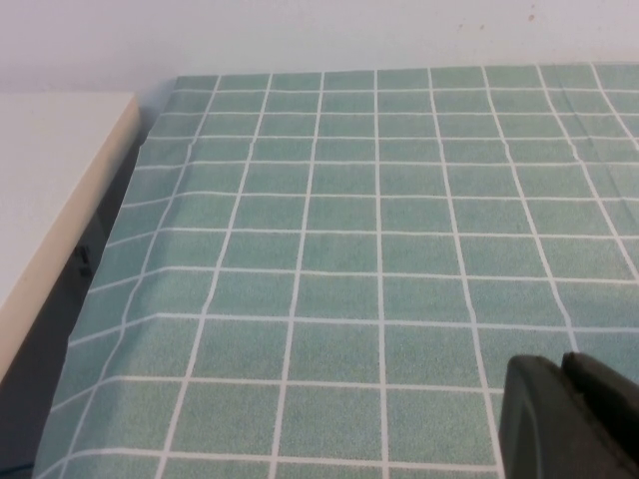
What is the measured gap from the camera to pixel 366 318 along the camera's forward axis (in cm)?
39.3

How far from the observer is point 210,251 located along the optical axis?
448 mm

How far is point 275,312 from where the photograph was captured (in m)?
0.397

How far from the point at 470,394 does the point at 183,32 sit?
0.498m

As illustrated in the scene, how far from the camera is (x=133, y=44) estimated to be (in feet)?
2.177

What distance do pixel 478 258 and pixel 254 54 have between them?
0.371 metres

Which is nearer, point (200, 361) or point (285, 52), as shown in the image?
point (200, 361)

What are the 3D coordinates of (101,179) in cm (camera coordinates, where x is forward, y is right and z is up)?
(58.3, -21.1, 6.3)

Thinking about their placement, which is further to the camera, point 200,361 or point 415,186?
point 415,186

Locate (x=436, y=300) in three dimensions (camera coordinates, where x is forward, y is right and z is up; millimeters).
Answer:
(407, 77, -38)

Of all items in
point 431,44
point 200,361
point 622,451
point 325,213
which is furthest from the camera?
point 431,44

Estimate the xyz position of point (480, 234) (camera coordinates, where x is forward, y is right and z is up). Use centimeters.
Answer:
(46.4, 12.1, 0.8)

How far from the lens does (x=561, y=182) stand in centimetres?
51.6

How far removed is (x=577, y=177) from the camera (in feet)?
1.712

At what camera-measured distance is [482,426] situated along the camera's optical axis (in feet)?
1.093

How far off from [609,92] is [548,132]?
4.33 inches

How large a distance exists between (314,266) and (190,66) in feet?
1.174

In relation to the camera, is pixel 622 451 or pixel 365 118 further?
pixel 365 118

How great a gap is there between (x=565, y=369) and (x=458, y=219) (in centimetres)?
38.0

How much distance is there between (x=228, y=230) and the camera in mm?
469

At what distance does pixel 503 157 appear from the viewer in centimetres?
54.6

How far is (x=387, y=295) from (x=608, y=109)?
350mm

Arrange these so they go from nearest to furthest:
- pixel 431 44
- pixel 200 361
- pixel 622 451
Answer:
pixel 622 451 → pixel 200 361 → pixel 431 44
